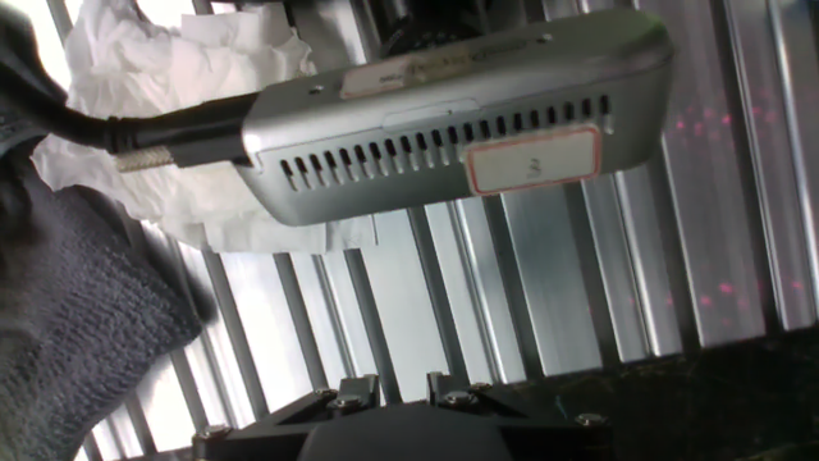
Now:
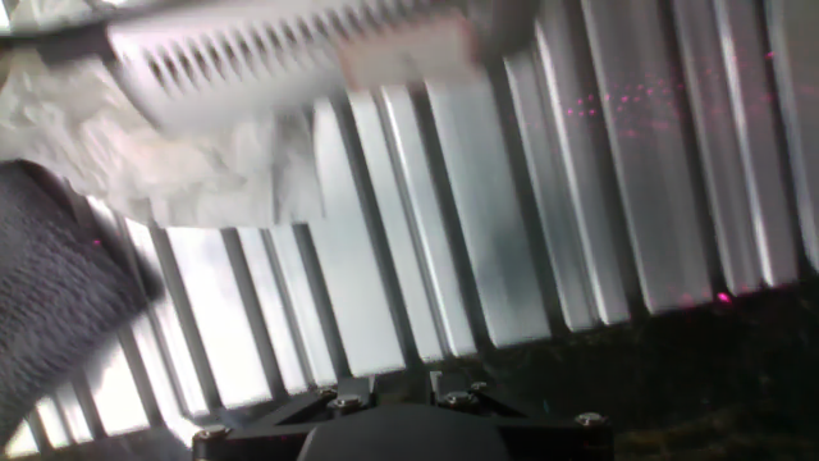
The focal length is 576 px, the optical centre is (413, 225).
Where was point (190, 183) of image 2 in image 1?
[246, 212]
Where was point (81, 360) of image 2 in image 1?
[136, 383]
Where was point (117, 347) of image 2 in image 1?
[168, 366]
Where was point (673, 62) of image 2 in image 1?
[736, 97]
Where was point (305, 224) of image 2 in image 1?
[357, 250]
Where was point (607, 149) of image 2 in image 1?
[664, 183]
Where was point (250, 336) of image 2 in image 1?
[299, 358]
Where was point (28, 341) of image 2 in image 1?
[86, 364]
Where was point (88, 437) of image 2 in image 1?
[139, 452]
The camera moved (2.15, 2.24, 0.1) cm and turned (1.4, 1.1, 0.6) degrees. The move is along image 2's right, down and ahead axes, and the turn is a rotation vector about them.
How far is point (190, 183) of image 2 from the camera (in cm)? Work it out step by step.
Same point in image 1: (246, 212)
Lens distortion: small
With the camera's turn undone = (246, 212) rotated by (-1.4, -1.1, -0.6) degrees = (234, 228)
Parallax in y = 228 - 183 = 45 px
Pixels from centre = 228 - 225 = 3 px
Depth = (focal length × move down - pixels from centre × move ahead) / parallax = (576 × 2.24 - 3 × 0.1) / 45 = (1290.24 - 0.3) / 45 = 1289.94 / 45 = 28.7 cm
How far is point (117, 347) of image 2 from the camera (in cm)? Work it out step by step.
Same point in image 1: (168, 366)
Lens distortion: small
With the camera's turn undone = (168, 366) rotated by (-1.4, -1.1, -0.6) degrees = (155, 385)
Parallax in x = 155 - 117 = 38 px
Pixels from centre = 155 - 413 = -258 px
Depth = (focal length × move right - pixels from centre × move ahead) / parallax = (576 × 2.15 - (-258) × 0.1) / 38 = (1238.4 - (-25.8)) / 38 = 1264.2 / 38 = 33.3 cm
